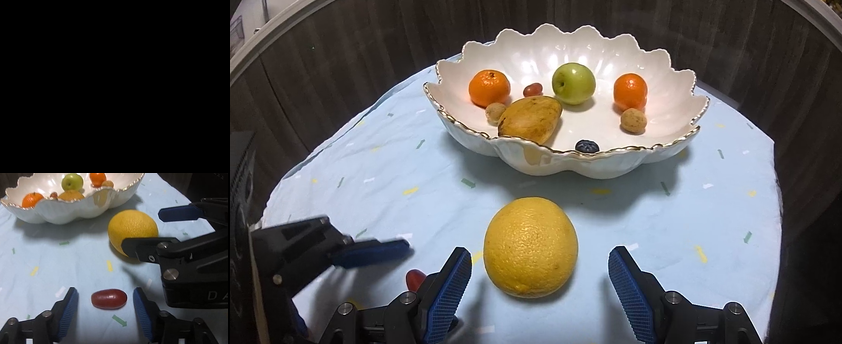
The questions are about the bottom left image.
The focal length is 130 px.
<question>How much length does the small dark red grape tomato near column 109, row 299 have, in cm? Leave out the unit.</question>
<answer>3.4</answer>
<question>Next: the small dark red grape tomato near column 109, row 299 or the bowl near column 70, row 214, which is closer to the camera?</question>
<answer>small dark red grape tomato</answer>
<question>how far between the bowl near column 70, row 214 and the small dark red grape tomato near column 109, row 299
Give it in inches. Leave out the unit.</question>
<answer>4.4</answer>
